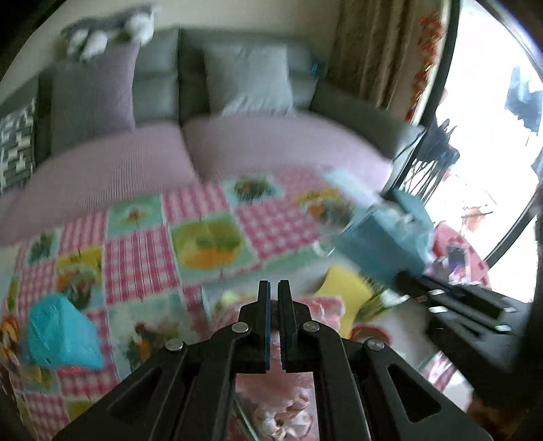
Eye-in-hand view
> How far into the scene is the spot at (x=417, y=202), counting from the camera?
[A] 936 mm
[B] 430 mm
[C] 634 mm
A
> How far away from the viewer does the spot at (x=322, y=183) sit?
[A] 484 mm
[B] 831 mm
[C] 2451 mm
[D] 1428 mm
A
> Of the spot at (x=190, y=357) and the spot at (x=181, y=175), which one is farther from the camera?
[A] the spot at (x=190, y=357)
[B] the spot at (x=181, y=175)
B
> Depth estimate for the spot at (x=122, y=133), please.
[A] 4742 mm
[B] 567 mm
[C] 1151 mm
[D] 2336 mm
B
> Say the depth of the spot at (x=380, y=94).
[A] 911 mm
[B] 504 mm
A
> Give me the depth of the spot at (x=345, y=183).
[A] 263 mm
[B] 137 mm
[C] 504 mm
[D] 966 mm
C
